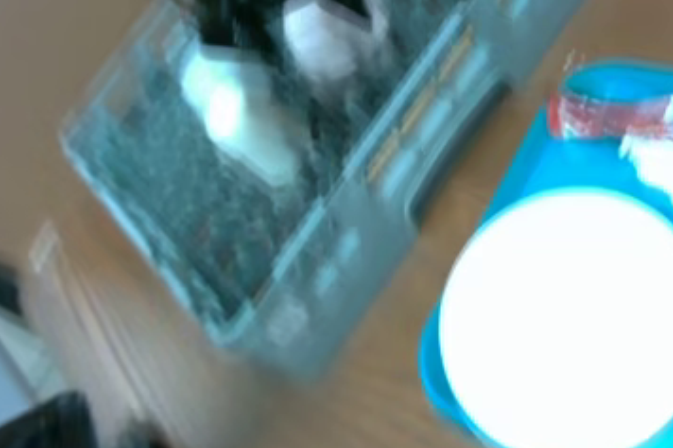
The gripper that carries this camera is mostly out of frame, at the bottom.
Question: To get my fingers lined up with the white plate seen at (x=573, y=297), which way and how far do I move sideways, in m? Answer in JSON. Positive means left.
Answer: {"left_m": -0.132}

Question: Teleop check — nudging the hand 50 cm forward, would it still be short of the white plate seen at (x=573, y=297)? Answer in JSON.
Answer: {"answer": false}

